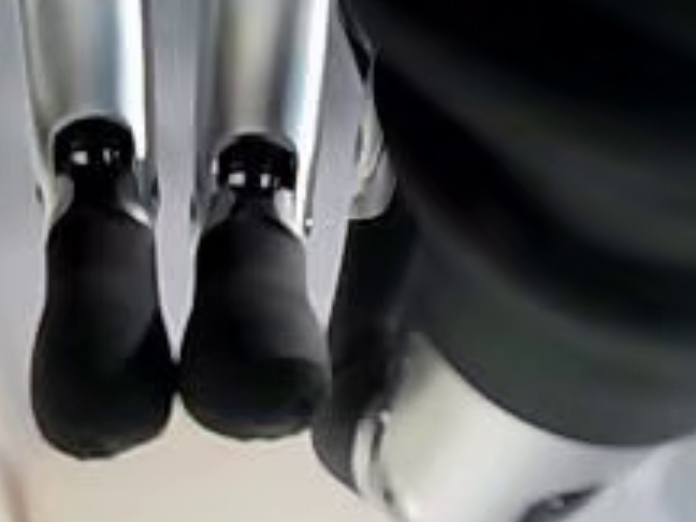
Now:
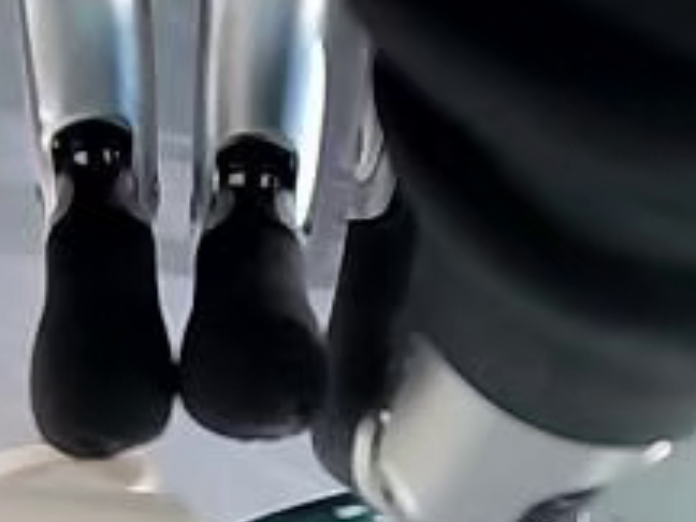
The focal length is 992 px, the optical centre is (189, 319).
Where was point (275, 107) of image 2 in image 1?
moved
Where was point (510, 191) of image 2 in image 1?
on the gripper
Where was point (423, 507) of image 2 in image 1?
on the gripper
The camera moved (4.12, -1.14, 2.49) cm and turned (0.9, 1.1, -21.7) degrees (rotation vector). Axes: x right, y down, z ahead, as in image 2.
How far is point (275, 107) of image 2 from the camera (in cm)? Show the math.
Same point in image 1: it moved, so can't triangulate
Depth ≈ 13.9 cm
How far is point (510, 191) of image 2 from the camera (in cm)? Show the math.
Same point in image 1: it moves with the camera, so can't triangulate
Depth ≈ 7.0 cm
